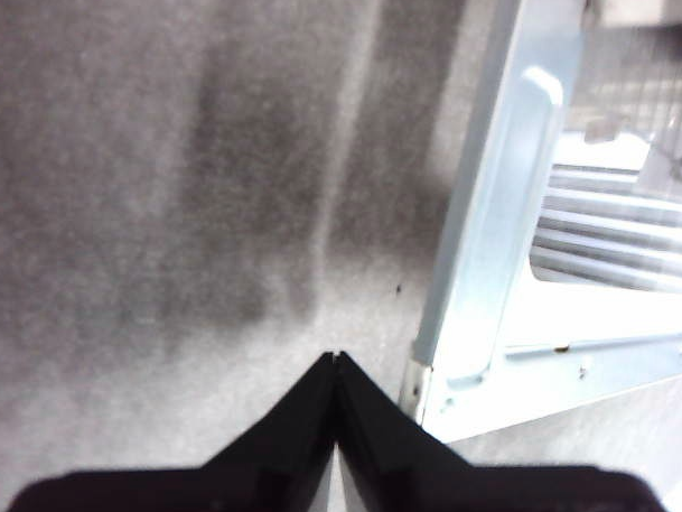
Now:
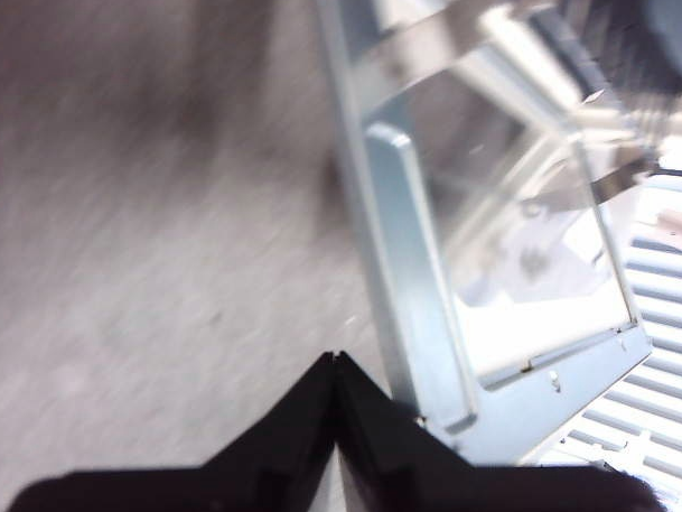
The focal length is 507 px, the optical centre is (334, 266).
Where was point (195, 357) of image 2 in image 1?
[376, 333]
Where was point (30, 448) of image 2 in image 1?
[213, 416]
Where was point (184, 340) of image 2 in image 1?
[368, 311]
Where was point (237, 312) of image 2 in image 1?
[421, 286]
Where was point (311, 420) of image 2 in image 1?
on the gripper
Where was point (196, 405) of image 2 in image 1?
hidden
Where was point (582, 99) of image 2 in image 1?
out of view
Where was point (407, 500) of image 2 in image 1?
on the gripper
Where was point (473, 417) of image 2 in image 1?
moved
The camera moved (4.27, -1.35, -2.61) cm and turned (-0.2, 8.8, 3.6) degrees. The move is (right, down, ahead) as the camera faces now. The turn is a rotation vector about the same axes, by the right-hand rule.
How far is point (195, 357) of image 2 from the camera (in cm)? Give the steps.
Same point in image 1: (376, 333)
Lens distortion: small
Without the rotation = (376, 333) rotated by (0.2, -8.8, -3.6) degrees = (302, 331)
Parallax in x = 302 - 195 = 107 px
Pixels from centre = 302 - 334 = -32 px
Depth = (focal length * move right - pixels from centre * move ahead) / parallax = (507 * 4.27 - (-32) * (-2.61)) / 107 = (2164.89 - 83.52) / 107 = 2081.37 / 107 = 19.5 cm
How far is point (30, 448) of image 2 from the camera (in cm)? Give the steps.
Same point in image 1: (213, 416)
Lens distortion: small
Without the rotation = (213, 416) rotated by (0.2, -8.8, -3.6) degrees = (137, 432)
Parallax in x = 137 - 30 = 107 px
Pixels from centre = 137 - 334 = -197 px
Depth = (focal length * move right - pixels from centre * move ahead) / parallax = (507 * 4.27 - (-197) * (-2.61)) / 107 = (2164.89 - 514.17) / 107 = 1650.72 / 107 = 15.4 cm
